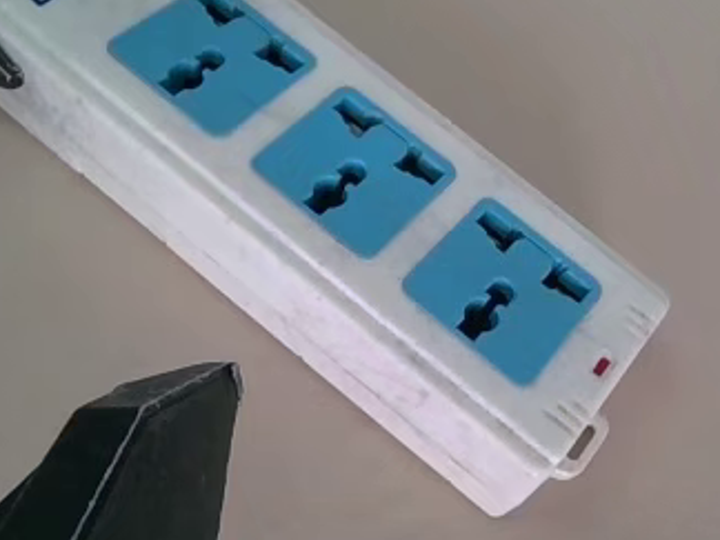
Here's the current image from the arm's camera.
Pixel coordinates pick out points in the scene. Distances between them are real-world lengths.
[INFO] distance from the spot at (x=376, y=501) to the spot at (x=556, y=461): 1.7 in.
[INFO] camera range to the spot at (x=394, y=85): 8.4 in.
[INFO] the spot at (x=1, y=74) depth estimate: 7.8 in.
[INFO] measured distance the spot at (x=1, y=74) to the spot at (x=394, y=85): 3.4 in.
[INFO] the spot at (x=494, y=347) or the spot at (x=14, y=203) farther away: The spot at (x=14, y=203).
